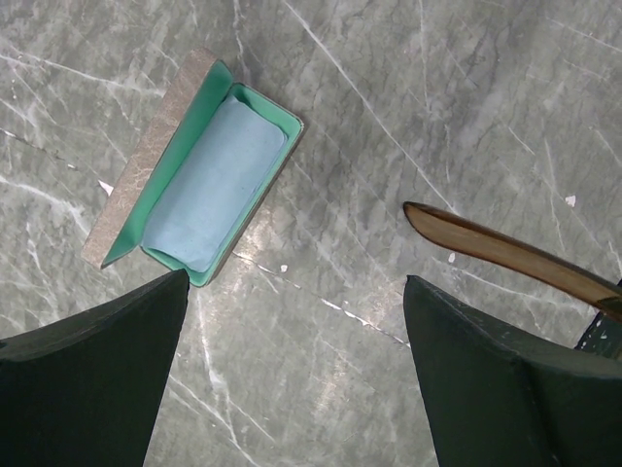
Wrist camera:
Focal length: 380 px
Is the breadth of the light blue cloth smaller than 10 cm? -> yes
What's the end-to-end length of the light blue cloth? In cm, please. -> 13.8 cm
